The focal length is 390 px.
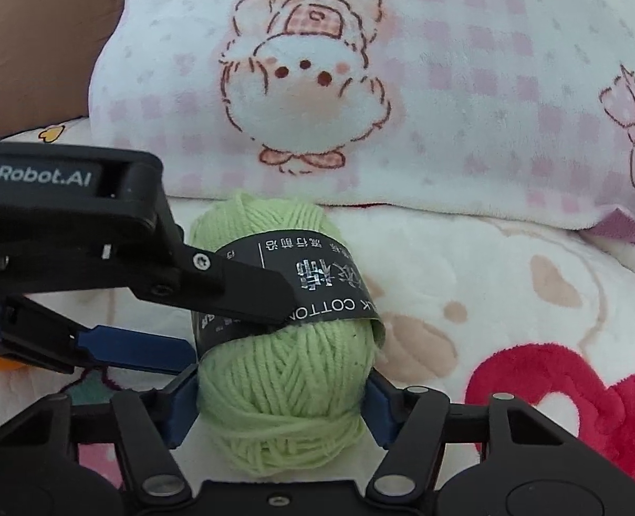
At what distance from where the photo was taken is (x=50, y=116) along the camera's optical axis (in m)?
0.296

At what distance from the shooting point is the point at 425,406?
0.277 ft

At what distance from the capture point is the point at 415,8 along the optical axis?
167 millimetres

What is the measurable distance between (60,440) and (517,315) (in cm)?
17.1

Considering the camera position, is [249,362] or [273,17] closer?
[249,362]

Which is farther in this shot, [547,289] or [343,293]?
[547,289]

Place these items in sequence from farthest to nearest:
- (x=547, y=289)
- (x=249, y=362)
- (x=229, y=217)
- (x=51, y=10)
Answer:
1. (x=51, y=10)
2. (x=547, y=289)
3. (x=229, y=217)
4. (x=249, y=362)

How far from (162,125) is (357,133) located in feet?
0.350

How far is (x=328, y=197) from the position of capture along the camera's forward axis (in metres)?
0.205

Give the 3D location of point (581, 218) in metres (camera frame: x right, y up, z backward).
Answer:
(0.146, 0.025, -0.183)

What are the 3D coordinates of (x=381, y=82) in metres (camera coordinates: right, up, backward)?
(0.033, 0.085, -0.178)

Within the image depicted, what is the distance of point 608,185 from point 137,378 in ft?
0.829

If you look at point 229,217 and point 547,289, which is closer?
point 229,217

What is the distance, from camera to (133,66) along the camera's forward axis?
0.195 meters

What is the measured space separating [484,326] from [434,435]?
0.097 metres

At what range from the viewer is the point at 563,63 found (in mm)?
157

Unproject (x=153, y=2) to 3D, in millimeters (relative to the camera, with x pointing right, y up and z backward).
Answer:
(-96, 162, -193)

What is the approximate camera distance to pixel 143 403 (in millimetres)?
84

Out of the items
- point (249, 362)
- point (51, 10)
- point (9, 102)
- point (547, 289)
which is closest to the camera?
point (249, 362)

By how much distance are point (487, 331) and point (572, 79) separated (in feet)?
0.453

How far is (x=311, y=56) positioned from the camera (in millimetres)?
178

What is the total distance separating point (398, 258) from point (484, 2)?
0.469ft

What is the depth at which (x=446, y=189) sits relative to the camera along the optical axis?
194 mm
